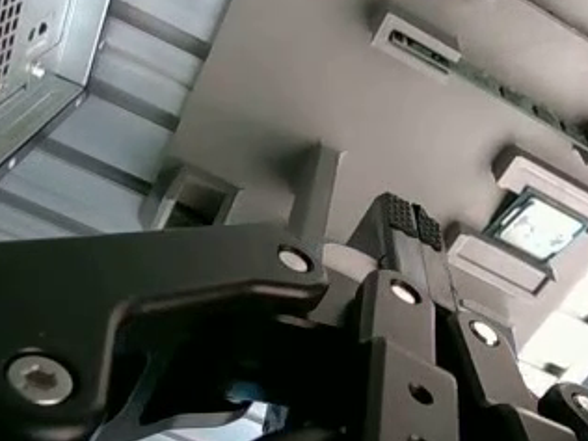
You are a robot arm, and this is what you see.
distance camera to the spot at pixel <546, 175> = 34cm
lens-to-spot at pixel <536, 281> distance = 37cm
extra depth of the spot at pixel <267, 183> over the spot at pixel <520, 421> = 28cm
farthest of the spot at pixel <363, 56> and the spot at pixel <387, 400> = the spot at pixel <363, 56>
